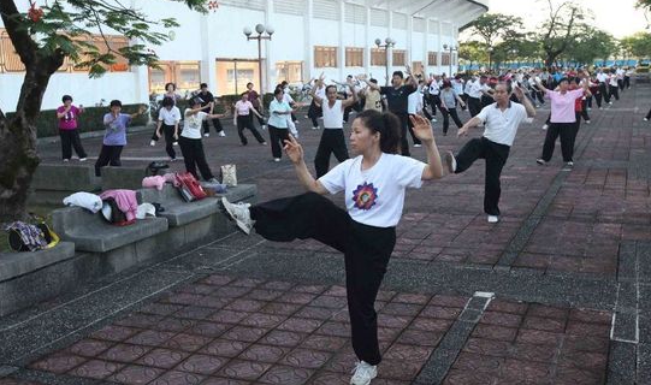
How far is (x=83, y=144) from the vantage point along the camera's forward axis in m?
20.8

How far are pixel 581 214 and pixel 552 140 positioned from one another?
4.84m

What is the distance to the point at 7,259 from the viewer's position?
5.79 m

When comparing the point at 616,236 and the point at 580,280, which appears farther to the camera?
the point at 616,236

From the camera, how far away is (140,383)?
439 cm

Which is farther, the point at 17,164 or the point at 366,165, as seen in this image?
the point at 17,164

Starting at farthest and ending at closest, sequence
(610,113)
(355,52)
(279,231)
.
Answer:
(355,52)
(610,113)
(279,231)

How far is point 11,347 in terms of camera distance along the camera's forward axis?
506cm

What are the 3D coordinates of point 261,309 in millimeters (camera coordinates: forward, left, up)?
(5717, 513, -943)

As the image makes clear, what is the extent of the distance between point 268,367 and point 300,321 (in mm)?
864

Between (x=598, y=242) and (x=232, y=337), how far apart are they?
4385 millimetres

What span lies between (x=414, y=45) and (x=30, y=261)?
53543 mm

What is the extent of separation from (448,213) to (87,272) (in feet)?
15.5

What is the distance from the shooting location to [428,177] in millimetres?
4102

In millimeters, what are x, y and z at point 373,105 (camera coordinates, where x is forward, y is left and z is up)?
(17135, -1157, 2101)

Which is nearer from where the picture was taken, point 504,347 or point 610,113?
point 504,347

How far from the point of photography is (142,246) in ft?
23.6

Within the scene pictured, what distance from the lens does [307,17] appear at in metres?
38.6

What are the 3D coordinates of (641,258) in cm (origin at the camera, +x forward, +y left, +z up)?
(696, -307, -64)

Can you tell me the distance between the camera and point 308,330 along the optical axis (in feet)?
17.2

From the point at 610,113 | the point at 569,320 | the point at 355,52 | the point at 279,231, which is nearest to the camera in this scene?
the point at 279,231

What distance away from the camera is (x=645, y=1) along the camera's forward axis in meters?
43.6

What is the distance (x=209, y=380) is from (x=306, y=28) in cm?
3567
